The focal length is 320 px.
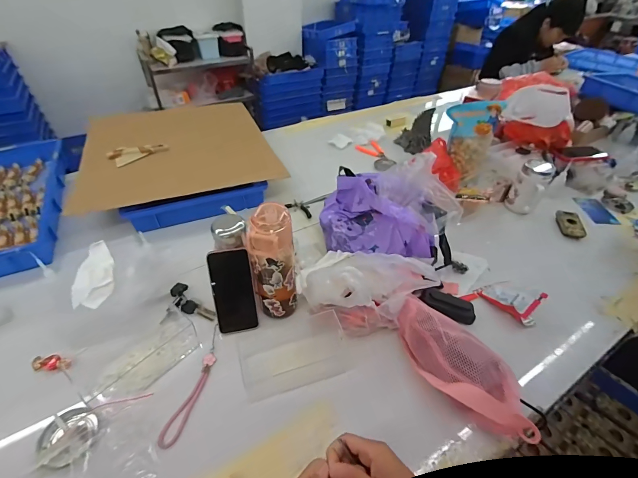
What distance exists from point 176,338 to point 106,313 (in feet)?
0.431

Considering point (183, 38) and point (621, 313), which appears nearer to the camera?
point (621, 313)

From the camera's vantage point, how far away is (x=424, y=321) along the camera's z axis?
0.565 meters

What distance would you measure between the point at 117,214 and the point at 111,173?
311 mm

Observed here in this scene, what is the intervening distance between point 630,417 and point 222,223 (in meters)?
0.948

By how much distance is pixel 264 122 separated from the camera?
270.7cm

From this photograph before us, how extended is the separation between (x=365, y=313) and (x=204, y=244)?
1.187 ft

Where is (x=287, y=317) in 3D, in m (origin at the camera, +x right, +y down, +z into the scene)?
(-0.062, 0.155, 0.638)

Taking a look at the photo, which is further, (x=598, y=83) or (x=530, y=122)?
(x=598, y=83)

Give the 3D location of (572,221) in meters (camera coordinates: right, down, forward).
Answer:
(0.662, -0.045, 0.845)

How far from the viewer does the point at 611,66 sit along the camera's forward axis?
6.051ft

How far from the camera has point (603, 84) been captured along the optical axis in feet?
4.010

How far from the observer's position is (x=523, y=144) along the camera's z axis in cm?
102.5

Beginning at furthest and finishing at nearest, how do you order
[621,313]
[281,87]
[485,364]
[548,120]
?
1. [281,87]
2. [548,120]
3. [621,313]
4. [485,364]

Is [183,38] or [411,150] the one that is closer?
[411,150]

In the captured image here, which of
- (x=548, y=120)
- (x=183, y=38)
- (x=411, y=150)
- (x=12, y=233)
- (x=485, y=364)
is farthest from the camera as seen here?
(x=183, y=38)

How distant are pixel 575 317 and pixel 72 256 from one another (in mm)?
1108

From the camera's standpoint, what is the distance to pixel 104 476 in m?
0.416

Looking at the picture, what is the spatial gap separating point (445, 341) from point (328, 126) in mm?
958

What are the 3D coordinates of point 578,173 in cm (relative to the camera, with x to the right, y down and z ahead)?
(81.9, -20.8, 101.9)

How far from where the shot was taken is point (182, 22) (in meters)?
2.347

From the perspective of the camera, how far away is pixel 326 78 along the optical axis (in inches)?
103.25

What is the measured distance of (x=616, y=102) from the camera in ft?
4.039
